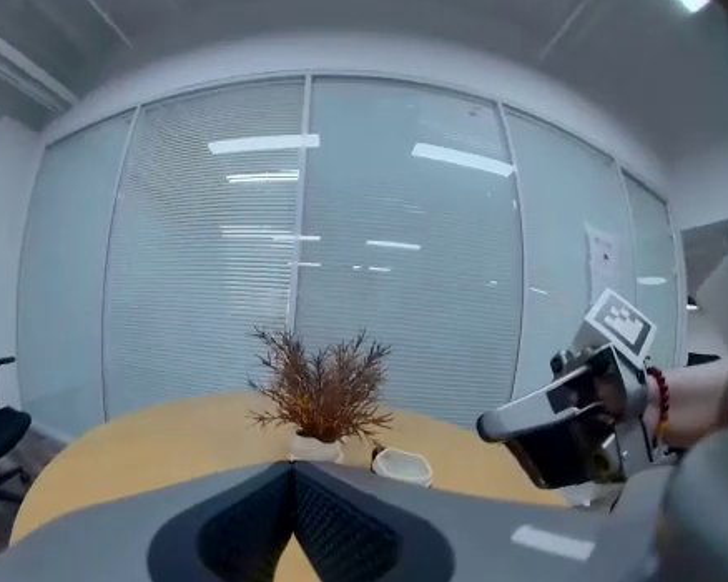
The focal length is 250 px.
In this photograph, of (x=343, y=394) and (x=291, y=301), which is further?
(x=291, y=301)

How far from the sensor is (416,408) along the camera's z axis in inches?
42.79

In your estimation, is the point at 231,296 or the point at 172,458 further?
the point at 231,296

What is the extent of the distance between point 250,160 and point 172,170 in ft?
1.481

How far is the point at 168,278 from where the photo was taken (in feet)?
3.224

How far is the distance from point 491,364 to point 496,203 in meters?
0.805

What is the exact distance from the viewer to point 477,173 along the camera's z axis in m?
1.318

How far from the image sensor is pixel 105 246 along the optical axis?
3.073 feet

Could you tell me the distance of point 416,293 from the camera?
1.161 metres

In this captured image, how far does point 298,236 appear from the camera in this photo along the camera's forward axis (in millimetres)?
1113

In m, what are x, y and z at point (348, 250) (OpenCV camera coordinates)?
(-0.067, -0.183, 1.141)

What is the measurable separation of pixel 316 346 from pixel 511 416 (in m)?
0.938

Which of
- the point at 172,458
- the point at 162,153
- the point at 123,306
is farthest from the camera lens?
the point at 162,153

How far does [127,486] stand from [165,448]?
0.142 metres

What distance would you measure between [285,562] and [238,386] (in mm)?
939

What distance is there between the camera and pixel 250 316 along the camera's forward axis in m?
1.022

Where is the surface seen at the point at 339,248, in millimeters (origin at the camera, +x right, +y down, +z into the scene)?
(-103, -191, 1136)

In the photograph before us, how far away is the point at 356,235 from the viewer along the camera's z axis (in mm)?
1158

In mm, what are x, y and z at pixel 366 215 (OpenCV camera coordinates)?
(18, -348, 1181)

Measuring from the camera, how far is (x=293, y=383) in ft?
1.156

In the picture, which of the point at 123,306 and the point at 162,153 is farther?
the point at 162,153

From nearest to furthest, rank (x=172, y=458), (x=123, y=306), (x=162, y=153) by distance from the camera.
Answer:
(x=172, y=458) < (x=123, y=306) < (x=162, y=153)

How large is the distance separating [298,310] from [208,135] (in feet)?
3.637
